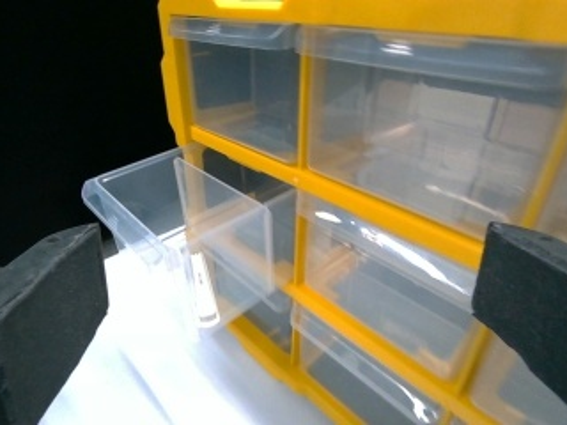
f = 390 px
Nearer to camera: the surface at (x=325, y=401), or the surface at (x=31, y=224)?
The surface at (x=325, y=401)
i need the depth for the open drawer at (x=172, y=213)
Approximately 332 millimeters
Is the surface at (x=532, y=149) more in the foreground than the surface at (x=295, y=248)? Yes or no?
Yes
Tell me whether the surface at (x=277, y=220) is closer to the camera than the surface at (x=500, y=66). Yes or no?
No
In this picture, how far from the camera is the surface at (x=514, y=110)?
Approximately 156 millimeters
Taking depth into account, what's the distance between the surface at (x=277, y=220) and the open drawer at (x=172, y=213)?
Approximately 124 millimeters
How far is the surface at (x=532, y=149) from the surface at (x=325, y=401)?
Approximately 246 millimeters
